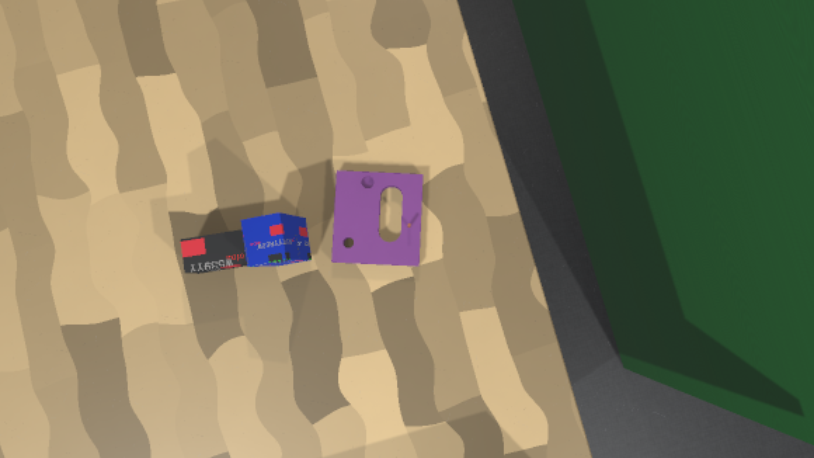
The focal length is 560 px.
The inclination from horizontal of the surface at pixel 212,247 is 0°.
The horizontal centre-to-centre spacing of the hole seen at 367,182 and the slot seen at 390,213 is 51 mm.
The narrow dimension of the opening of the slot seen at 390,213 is 29 mm.
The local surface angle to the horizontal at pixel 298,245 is 78°.
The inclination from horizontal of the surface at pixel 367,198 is 0°.
